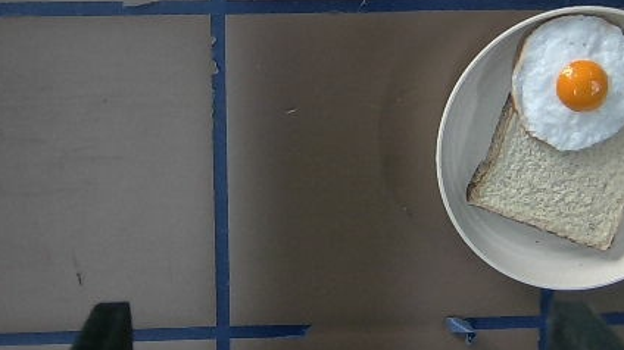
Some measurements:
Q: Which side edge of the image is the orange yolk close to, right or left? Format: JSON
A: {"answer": "right"}
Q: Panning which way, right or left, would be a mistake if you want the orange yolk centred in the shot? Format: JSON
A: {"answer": "left"}
